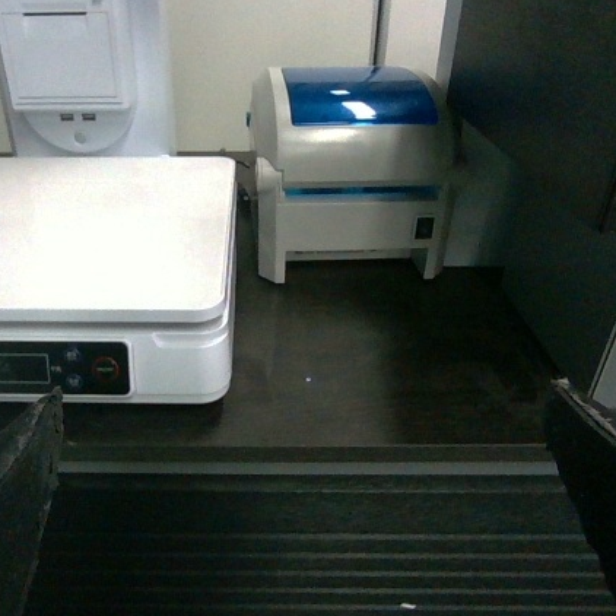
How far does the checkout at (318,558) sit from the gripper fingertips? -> 0.378 m.
